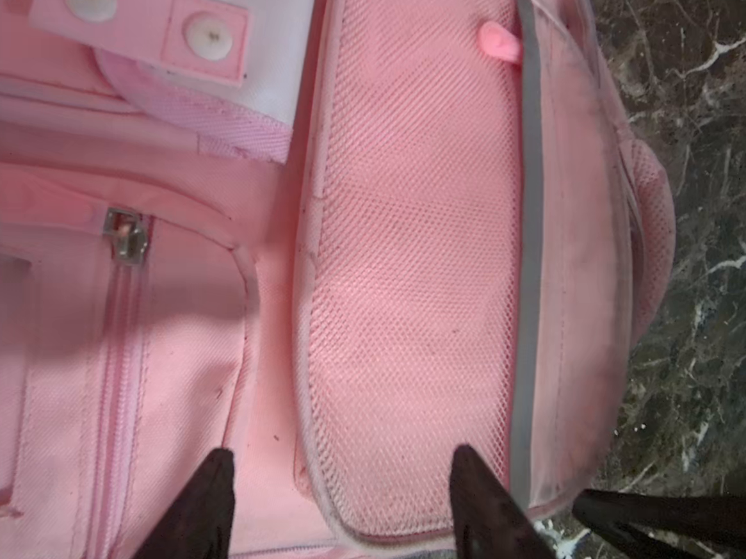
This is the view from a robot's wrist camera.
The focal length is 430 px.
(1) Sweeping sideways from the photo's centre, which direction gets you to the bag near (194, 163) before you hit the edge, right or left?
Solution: left
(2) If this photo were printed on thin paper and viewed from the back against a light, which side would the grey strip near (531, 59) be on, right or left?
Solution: left
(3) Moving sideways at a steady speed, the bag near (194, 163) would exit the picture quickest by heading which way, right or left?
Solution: left
